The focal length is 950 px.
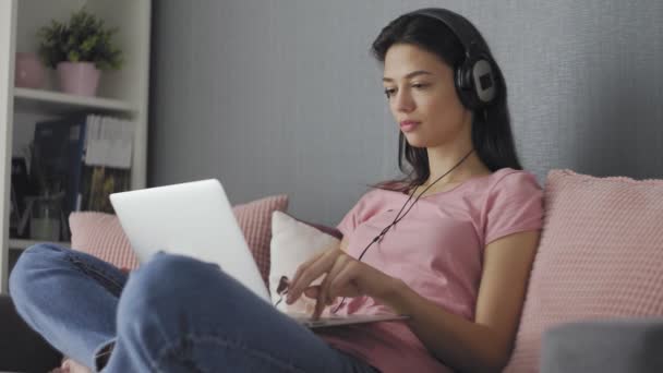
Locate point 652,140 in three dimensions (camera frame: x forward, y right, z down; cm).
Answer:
(158, 54, -8)

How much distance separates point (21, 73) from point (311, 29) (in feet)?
3.15

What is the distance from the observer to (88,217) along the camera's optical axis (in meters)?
2.28

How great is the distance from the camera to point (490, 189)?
1579 millimetres

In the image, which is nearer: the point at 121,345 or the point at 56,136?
the point at 121,345

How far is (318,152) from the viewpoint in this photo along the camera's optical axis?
7.80 ft

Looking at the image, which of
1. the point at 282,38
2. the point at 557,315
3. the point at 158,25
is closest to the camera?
the point at 557,315

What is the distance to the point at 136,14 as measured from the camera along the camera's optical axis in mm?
3014

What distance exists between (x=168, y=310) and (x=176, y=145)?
6.52ft

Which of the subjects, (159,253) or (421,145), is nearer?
(159,253)

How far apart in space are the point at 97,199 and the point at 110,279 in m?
1.41

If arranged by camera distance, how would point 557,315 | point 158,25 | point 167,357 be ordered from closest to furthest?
1. point 167,357
2. point 557,315
3. point 158,25

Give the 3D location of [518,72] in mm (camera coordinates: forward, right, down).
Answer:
(1858, 368, -224)

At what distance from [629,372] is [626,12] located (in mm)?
1090

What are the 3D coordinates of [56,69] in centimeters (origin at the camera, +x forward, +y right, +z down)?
(298, -87, -37)

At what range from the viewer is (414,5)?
6.99 feet

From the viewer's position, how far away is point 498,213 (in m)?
1.51

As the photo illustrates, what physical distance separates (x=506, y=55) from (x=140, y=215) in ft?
2.71

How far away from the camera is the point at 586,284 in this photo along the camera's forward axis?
4.28 feet

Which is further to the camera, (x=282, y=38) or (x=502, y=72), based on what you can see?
(x=282, y=38)

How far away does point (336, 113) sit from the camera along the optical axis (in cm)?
233

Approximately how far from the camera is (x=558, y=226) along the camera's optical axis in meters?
1.42

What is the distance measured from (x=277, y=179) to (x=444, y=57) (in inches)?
36.3
